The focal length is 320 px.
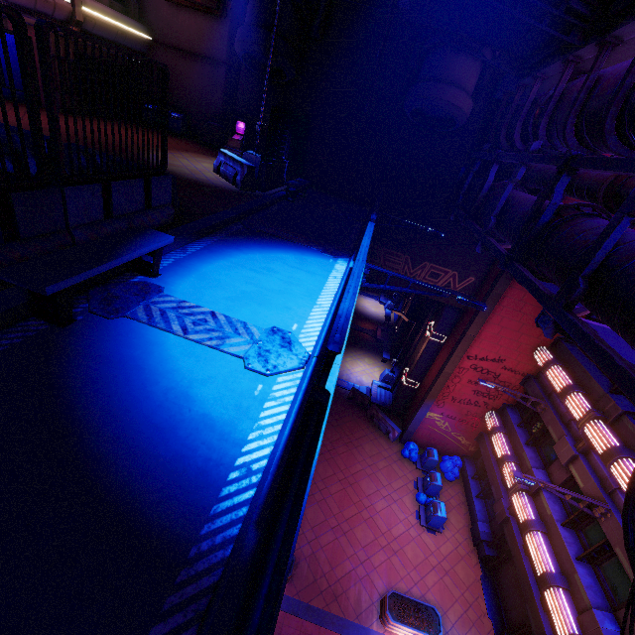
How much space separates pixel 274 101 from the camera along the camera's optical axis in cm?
1539

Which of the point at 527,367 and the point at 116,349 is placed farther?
the point at 527,367

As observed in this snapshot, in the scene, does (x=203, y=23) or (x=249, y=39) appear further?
(x=203, y=23)

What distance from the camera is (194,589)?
2.10 meters

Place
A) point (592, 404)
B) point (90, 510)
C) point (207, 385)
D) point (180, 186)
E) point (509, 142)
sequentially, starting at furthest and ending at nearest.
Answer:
point (592, 404), point (509, 142), point (180, 186), point (207, 385), point (90, 510)

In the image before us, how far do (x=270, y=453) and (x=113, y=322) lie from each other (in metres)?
2.65

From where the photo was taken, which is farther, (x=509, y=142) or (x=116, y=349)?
(x=509, y=142)

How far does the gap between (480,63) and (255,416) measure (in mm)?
14989

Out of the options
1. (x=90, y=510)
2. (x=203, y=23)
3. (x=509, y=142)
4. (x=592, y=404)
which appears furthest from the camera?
(x=203, y=23)

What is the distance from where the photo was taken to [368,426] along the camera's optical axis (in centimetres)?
2100

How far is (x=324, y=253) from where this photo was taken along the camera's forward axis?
8.29 m

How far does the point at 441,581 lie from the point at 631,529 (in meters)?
14.1

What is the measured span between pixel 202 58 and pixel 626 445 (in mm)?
25755

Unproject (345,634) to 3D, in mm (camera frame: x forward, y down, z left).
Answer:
(11953, 11934, -1065)

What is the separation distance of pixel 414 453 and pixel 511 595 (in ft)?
23.5

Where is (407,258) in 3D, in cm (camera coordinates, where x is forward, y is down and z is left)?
(1709, -318, -483)

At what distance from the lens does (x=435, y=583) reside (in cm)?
1420

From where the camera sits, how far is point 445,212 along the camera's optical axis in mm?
15883

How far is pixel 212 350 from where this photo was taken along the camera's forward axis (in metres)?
4.09

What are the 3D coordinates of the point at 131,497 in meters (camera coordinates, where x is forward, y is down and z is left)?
(2.46, 1.39, 1.44)

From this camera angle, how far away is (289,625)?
1176 cm

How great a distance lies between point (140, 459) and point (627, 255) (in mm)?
6584

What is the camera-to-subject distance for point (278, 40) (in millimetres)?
12078
